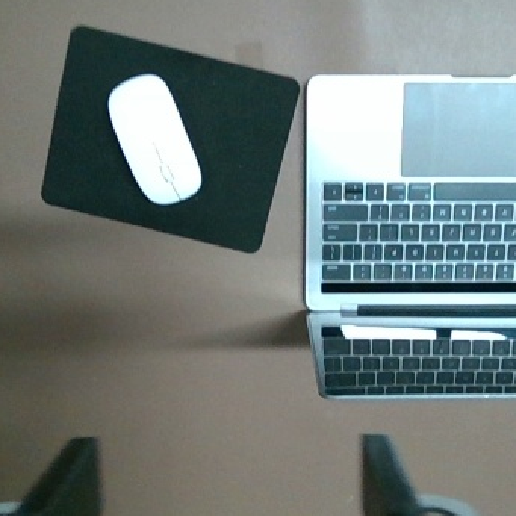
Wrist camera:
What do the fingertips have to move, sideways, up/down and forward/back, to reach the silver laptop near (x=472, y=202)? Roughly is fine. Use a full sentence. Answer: For the tool tip to get to the silver laptop near (x=472, y=202), move it 19cm to the right, 6cm up and 37cm forward.
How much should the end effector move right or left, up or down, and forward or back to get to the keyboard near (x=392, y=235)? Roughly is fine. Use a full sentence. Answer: In the end effector's own frame, reaching the keyboard near (x=392, y=235) takes a move of 12cm to the right, 3cm up and 37cm forward.
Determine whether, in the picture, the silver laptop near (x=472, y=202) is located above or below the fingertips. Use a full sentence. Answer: The silver laptop near (x=472, y=202) appears above the fingertips in the picture.
